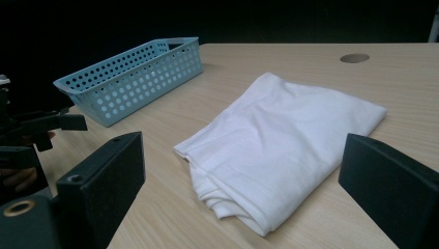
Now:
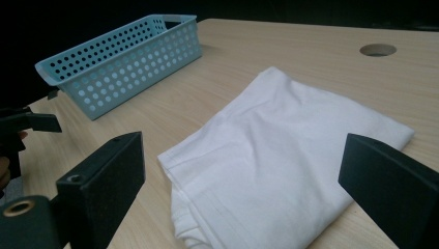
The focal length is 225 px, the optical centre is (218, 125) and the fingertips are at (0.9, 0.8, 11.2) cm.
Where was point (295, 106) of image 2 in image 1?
[290, 98]
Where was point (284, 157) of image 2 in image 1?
[284, 133]
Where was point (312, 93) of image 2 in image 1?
[303, 89]
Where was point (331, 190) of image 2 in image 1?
[325, 152]
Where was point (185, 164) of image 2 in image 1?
[201, 147]
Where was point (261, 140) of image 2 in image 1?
[264, 123]
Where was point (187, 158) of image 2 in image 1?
[202, 143]
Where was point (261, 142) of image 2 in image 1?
[264, 125]
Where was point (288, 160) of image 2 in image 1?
[288, 135]
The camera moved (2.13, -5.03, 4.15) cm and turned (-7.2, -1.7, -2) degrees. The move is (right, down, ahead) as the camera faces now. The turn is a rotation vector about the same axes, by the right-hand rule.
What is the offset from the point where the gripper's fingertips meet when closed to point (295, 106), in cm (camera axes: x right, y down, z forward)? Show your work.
In image 1: (290, 98)
Lens distortion: small
Corrected for the turn = (290, 98) rotated by (7.2, 1.7, 2) degrees = (301, 71)
Disparity in y = 71 - 106 = -35 px
Pixels from centre = 71 - 125 = -54 px
Depth = (focal length * move down - pixels from centre * move ahead) / disparity = (225 * (-5.03) - (-54) * 4.15) / (-35) = (-1131.75 - (-224.1)) / (-35) = -907.65 / (-35) = 25.9 cm
Right of the camera = (x - centre x) * depth / focal length = (295 - 218) * 25.9 / 225 = 8.9 cm
Down from the camera = (y - centre y) * depth / focal length = (106 - 125) * 25.9 / 225 = -2.2 cm
From the fingertips = (right, down, depth) - fingertips = (8.9, -2.2, 25.9) - (0.9, 0.8, 11.2) = (8.0, -3.0, 14.7) cm
Is that point where the fingertips would close? no
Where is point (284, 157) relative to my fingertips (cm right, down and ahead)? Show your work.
In image 1: (284, 133)
Lens distortion: small
Corrected for the turn = (284, 133) rotated by (7.2, 1.7, 2) degrees = (292, 107)
Disparity in y = 107 - 157 = -50 px
Pixels from centre = 107 - 125 = -18 px
Depth = (focal length * move down - pixels from centre * move ahead) / disparity = (225 * (-5.03) - (-18) * 4.15) / (-50) = (-1131.75 - (-74.7)) / (-50) = -1057.05 / (-50) = 21.1 cm
Right of the camera = (x - centre x) * depth / focal length = (284 - 218) * 21.1 / 225 = 6.2 cm
Down from the camera = (y - centre y) * depth / focal length = (157 - 125) * 21.1 / 225 = 3.0 cm
From the fingertips = (right, down, depth) - fingertips = (6.2, 3.0, 21.1) - (0.9, 0.8, 11.2) = (5.3, 2.2, 9.9) cm
Is that point where the fingertips would close? no
